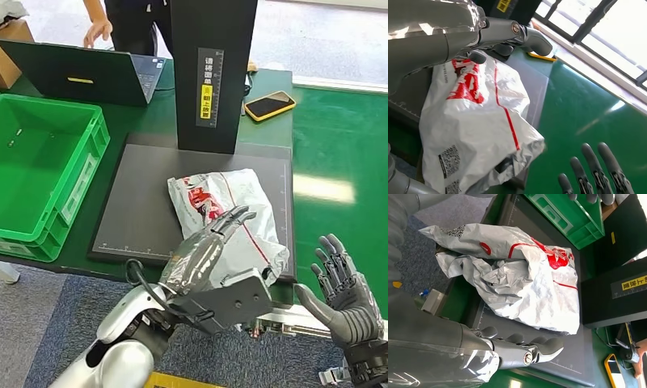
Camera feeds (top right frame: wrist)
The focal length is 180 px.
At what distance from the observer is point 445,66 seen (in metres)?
0.29

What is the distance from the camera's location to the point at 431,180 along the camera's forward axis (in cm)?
19.8

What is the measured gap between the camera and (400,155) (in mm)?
236

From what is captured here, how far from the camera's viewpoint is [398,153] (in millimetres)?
235

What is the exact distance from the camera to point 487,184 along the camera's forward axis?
0.20 m
